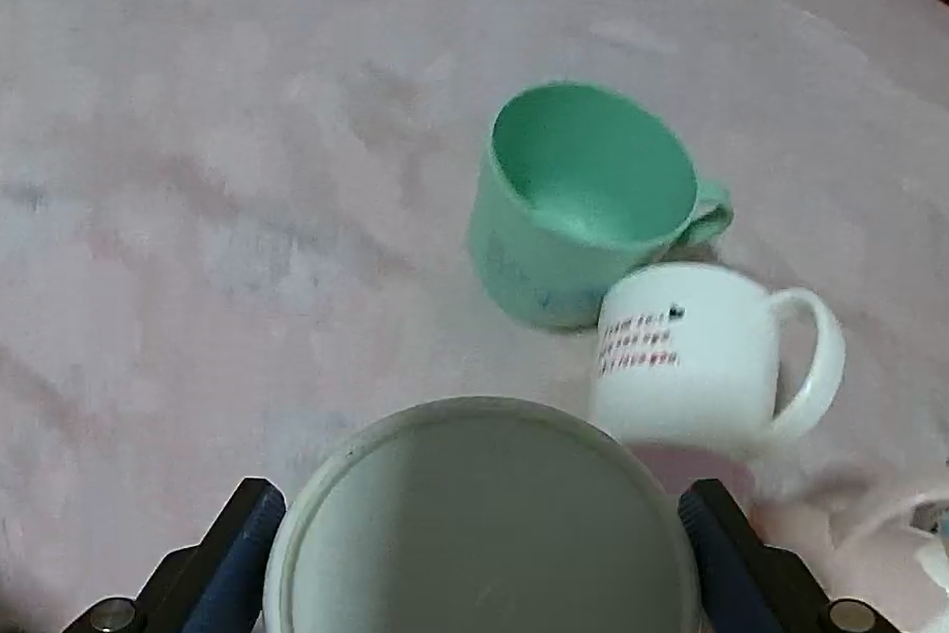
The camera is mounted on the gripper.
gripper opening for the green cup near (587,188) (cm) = 11
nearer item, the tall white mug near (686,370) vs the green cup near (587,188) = tall white mug
